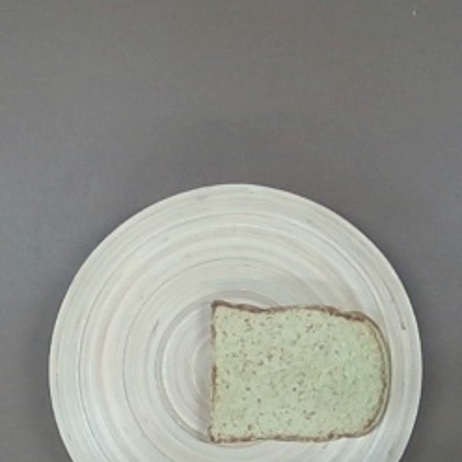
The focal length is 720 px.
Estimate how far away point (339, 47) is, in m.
0.61
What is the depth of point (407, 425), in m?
0.58
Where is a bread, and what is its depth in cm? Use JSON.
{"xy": [297, 371], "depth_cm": 58.5}
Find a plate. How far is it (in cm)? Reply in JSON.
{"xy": [155, 395], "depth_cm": 61.2}
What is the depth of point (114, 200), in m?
0.62
